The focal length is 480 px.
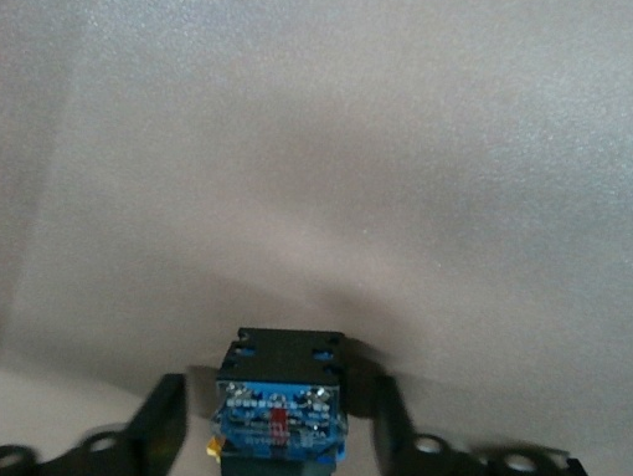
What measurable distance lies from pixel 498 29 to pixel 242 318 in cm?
10.9

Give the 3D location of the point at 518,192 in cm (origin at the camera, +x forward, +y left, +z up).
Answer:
(13.3, -5.6, 1.3)

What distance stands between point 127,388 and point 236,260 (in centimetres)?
6.3

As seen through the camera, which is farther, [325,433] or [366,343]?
[366,343]

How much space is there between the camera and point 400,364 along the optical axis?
0.153m

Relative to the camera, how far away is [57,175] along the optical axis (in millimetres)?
140

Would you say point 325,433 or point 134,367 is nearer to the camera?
point 325,433

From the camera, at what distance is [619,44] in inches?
4.71

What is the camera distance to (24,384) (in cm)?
16.6

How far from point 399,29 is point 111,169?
3.50 inches

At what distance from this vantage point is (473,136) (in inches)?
5.09

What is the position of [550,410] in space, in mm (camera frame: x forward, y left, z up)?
(155, -75, -56)

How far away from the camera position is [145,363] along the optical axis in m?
0.160

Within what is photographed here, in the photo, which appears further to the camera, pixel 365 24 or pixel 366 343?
pixel 366 343

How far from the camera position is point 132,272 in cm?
14.9

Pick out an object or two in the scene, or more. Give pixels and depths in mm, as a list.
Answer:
- red button (278, 410): 129 mm

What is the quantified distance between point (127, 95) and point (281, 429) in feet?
0.331

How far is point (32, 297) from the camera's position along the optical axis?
154mm
